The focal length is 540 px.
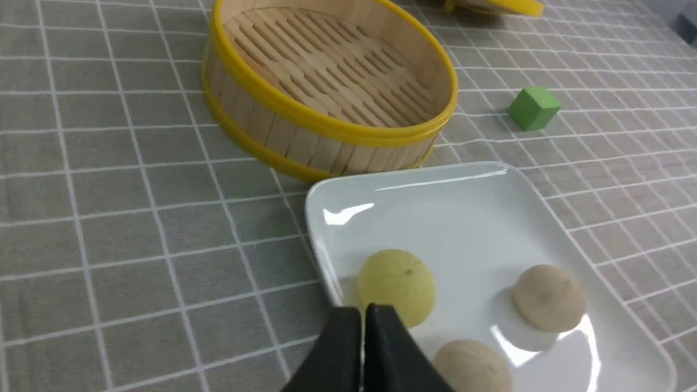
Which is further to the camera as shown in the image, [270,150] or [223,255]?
[270,150]

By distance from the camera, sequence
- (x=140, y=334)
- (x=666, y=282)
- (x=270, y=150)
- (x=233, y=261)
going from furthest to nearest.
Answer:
(x=666, y=282), (x=270, y=150), (x=233, y=261), (x=140, y=334)

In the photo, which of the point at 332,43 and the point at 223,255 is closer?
the point at 223,255

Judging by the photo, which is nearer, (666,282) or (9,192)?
(9,192)

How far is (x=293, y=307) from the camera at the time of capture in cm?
36.4

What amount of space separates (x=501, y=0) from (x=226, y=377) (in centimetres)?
51.8

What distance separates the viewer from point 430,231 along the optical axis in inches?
17.34

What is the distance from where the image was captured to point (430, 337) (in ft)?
1.212

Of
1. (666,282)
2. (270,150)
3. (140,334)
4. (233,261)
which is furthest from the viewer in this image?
(666,282)

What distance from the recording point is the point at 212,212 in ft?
1.287

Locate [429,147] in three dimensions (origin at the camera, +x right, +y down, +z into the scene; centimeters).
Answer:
(7.1, -4.3, 47.6)

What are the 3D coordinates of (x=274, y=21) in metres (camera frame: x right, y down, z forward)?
(-0.072, -0.171, 0.532)

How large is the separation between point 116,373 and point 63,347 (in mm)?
32

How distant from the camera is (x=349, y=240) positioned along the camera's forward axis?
401 mm

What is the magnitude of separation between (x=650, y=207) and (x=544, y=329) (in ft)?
0.974

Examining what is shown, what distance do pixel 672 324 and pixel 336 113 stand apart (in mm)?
359

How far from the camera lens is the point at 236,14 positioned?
50.9 centimetres

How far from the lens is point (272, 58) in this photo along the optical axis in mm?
492

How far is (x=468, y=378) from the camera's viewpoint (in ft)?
1.051

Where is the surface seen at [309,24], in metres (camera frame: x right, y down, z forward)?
(-0.039, -0.173, 0.548)

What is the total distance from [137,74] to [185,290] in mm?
211

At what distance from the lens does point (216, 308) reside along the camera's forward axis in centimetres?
34.5

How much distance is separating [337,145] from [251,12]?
0.656 feet
